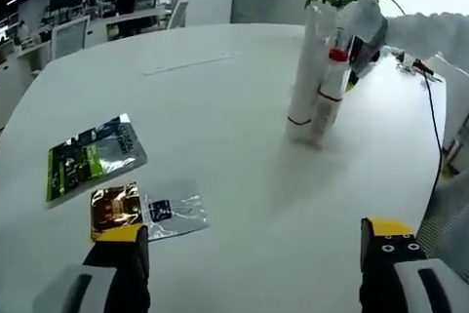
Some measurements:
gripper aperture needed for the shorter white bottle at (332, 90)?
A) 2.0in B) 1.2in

B

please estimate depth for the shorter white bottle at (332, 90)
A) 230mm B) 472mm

A

